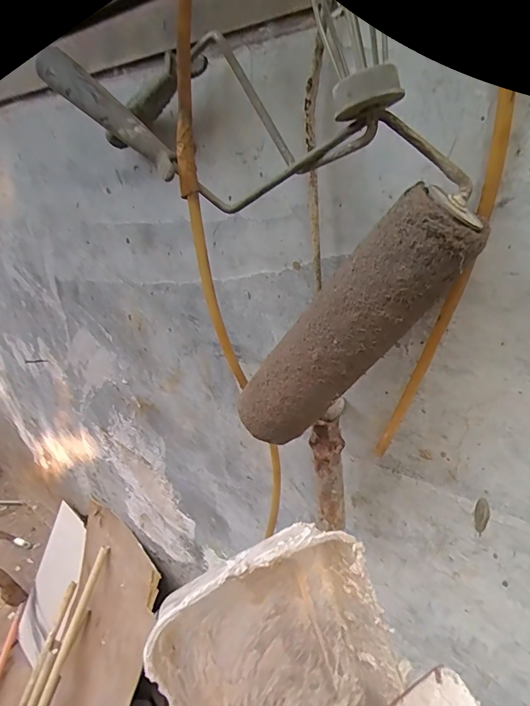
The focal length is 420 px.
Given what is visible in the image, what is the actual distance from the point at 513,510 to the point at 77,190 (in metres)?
0.613

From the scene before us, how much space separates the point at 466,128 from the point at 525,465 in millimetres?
246

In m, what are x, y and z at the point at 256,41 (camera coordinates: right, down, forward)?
(-0.006, -0.232, 0.316)

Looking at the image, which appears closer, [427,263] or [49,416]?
[427,263]

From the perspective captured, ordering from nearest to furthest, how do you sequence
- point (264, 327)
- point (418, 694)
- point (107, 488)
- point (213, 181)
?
1. point (418, 694)
2. point (213, 181)
3. point (264, 327)
4. point (107, 488)

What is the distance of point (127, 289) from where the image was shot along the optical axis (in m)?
0.607

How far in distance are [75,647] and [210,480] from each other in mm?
938

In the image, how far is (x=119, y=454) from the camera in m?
0.969

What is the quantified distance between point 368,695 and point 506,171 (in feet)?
1.082

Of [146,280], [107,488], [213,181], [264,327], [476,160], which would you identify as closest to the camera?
[476,160]

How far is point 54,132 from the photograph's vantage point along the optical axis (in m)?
0.544

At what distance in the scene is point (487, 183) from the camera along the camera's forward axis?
252 millimetres

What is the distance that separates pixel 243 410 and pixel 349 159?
213mm

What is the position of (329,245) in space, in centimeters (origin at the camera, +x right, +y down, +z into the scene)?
(5.3, -8.8, 34.9)

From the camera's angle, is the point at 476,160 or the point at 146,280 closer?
the point at 476,160

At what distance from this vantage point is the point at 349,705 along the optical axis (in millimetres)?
257

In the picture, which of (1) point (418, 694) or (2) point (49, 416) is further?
(2) point (49, 416)

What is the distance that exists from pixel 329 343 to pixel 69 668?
1431 millimetres

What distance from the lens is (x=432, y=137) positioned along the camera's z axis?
0.266 metres

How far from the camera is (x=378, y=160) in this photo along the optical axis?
0.293m

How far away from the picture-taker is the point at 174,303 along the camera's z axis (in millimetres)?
539

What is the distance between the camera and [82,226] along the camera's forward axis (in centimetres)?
61.3

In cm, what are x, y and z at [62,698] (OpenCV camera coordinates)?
(-57.4, 98.0, 120.1)
